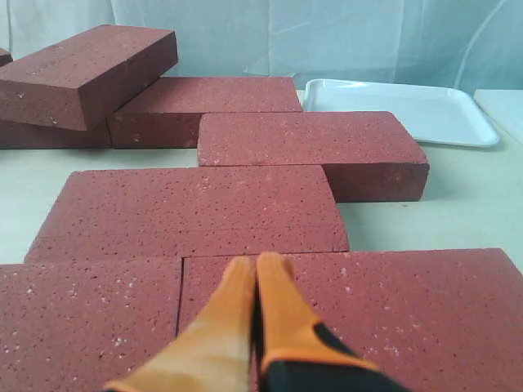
the red brick @ 162,118 L/R:
left
fingertips to the red brick @ 162,118 along approach axis:
0.38 m
